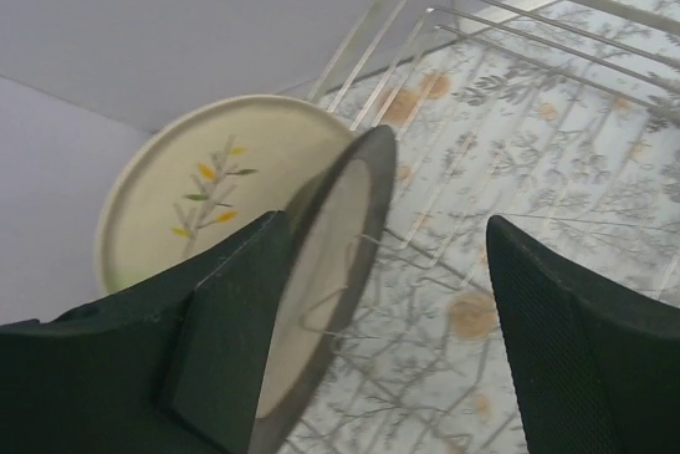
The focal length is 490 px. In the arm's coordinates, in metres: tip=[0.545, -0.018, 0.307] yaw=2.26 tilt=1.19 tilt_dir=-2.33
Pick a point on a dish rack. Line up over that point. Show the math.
Dish rack: pixel (562, 110)
Going straight down, the gripper lands at: (483, 279)
Error right in the picture ≈ 0.075 m
Error up in the picture ≈ 0.142 m
Picture right, in the arm's axes = (cos(yaw), sin(yaw)) = (cos(2.26), sin(2.26)) = (-0.636, 0.772)
Picture up, in the arm's axes = (-sin(yaw), cos(yaw)) = (-0.772, -0.636)
Move = error right × picture right + error up × picture up = 0.075 × (-0.636, 0.772) + 0.142 × (-0.772, -0.636) = (-0.157, -0.032) m
Target = tip + move = (0.545, -0.018) + (-0.157, -0.032) = (0.388, -0.050) m
Length of the move = √((-0.157)² + (-0.032)²) = 0.160 m
Lined up already (within 0.02 m)? 0.160 ≥ 0.02, so no
